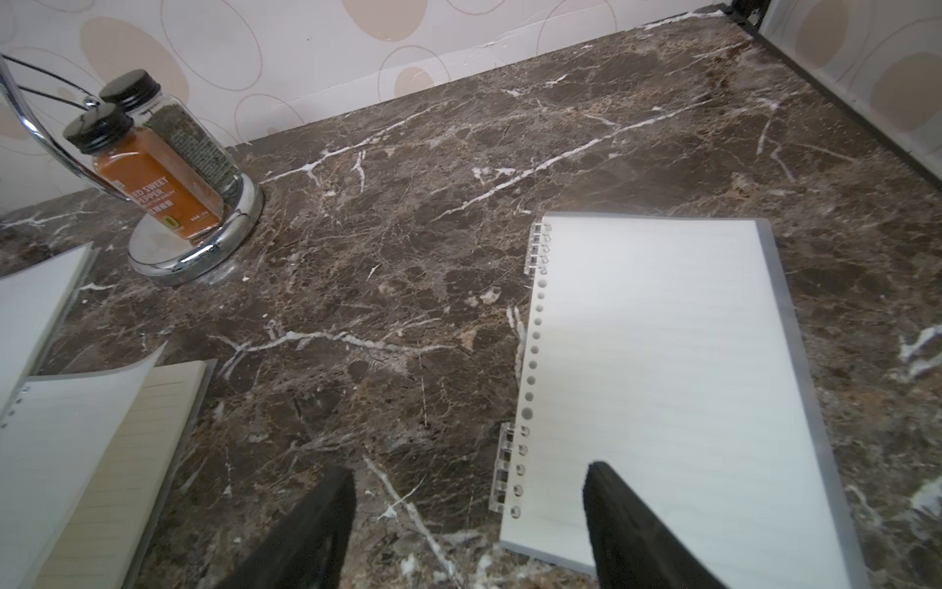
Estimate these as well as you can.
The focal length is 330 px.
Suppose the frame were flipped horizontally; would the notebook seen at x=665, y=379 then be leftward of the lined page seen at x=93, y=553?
Yes.

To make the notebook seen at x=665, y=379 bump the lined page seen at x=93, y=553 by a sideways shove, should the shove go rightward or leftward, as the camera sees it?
Leftward.

